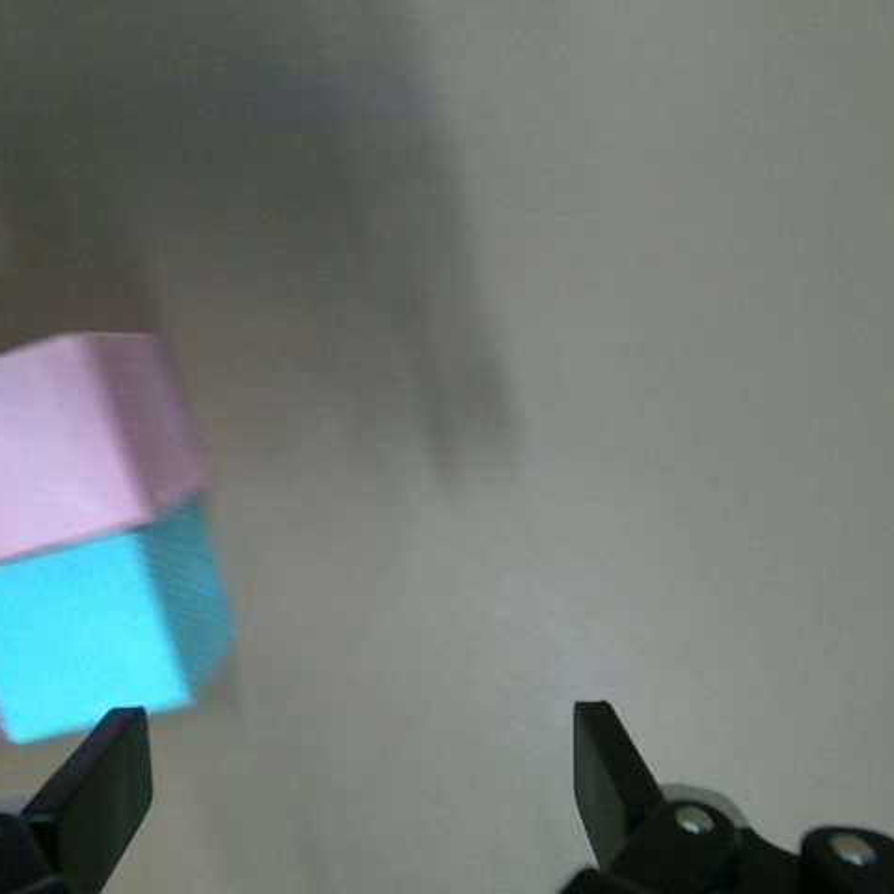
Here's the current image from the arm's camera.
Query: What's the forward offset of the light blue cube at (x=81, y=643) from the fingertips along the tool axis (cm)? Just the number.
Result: 5
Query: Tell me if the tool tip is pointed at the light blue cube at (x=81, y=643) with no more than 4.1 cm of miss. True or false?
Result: false
